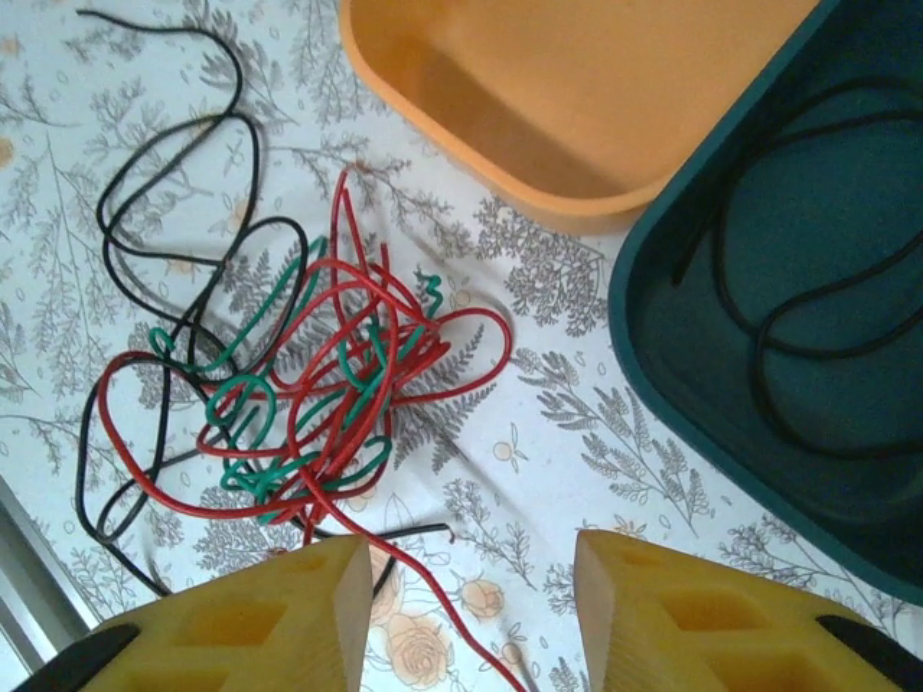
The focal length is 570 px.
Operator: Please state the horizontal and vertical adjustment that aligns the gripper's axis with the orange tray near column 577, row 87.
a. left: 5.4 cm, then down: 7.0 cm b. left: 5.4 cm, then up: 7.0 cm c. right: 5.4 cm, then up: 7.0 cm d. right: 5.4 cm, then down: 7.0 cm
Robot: c.
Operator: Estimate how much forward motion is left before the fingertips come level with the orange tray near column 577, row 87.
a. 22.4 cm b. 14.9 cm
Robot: a.
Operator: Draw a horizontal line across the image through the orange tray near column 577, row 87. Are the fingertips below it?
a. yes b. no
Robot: a.
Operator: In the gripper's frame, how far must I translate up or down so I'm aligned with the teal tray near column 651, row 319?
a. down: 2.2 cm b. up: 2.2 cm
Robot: a.
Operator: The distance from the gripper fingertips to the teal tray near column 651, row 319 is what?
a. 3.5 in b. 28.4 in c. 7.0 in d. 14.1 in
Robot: c.
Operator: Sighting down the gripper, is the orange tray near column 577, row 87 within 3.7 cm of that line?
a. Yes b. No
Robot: b.
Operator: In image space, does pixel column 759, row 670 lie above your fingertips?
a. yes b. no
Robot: b.
